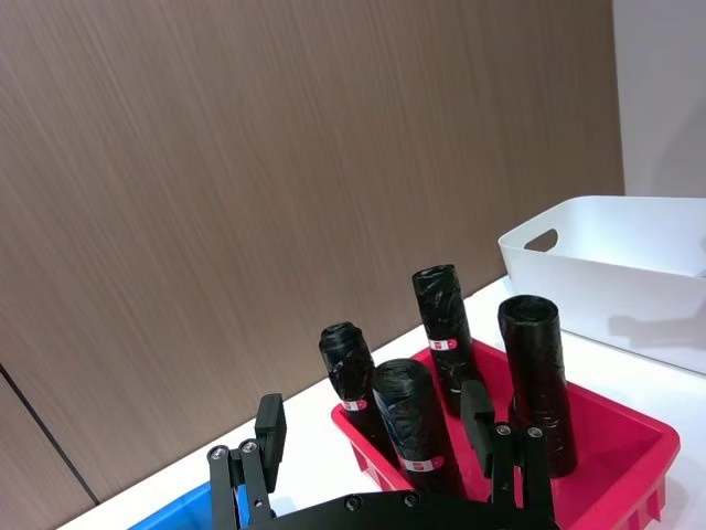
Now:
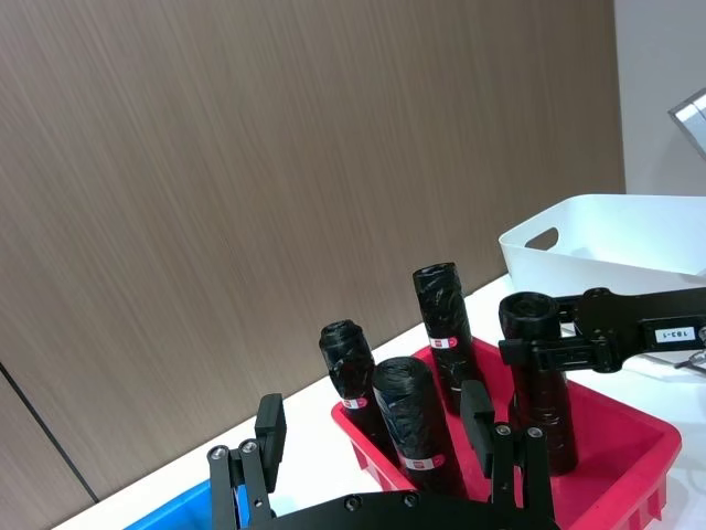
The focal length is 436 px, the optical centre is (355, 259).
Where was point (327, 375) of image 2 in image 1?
[326, 377]
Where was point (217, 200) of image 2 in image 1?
[217, 202]
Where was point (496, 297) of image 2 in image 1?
[496, 299]
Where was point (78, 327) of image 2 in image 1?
[79, 329]
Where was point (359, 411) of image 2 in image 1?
[358, 413]
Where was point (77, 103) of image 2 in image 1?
[78, 106]
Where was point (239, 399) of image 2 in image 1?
[240, 400]
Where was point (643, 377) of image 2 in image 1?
[642, 378]
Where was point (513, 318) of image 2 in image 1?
[512, 322]
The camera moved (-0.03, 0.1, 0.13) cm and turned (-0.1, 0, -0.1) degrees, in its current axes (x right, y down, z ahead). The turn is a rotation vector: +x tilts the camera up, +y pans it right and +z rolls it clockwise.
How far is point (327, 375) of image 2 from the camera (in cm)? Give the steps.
Same point in image 1: (326, 377)
Lens distortion: small
Corrected for the turn = (326, 377) rotated by (0.1, 0, 0.1) degrees = (326, 376)
Disparity in x = 326 − 327 = -1 px, too small to triangulate
Estimated depth ≈ 62.5 cm
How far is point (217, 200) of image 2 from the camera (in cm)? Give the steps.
Same point in image 1: (217, 202)
Lens distortion: small
Corrected for the turn = (217, 202) rotated by (0.1, 0, 0.1) degrees = (217, 201)
Disparity in y = 201 − 200 = 1 px, too small to triangulate
Estimated depth ≈ 51.2 cm
